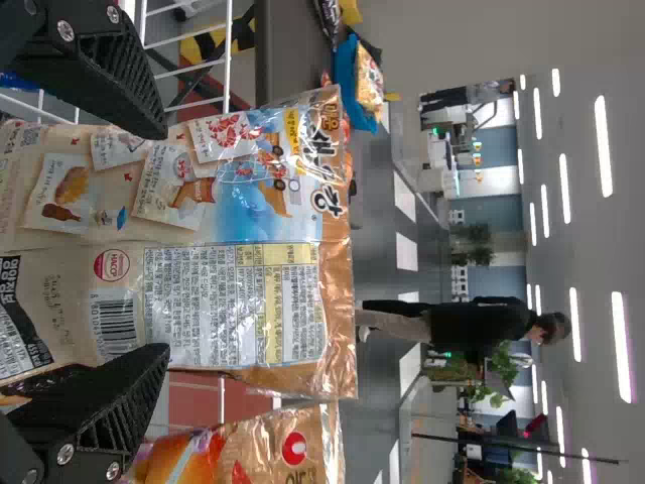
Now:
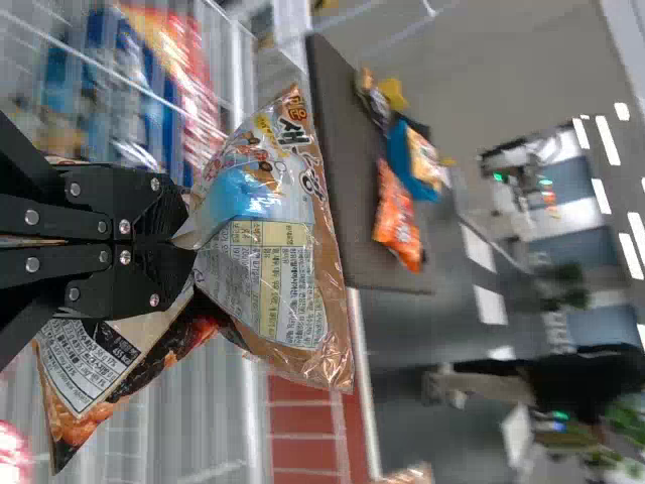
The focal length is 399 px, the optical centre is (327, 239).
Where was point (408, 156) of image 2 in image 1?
[354, 77]
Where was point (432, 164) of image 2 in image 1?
[377, 91]
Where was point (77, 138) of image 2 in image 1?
out of view
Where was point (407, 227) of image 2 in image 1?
hidden
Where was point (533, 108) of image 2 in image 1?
[486, 54]
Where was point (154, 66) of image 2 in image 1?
out of view
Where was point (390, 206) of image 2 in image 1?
hidden
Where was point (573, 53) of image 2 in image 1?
[537, 1]
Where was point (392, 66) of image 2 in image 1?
out of view
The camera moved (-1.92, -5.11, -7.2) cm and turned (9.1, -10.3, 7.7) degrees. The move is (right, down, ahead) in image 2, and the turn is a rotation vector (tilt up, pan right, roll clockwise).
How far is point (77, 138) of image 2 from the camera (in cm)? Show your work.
Same point in image 1: out of view, so can't triangulate
Estimated depth ~ 38.7 cm
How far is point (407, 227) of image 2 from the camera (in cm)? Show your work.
Same point in image 1: hidden, so can't triangulate
Estimated depth ~ 123.8 cm
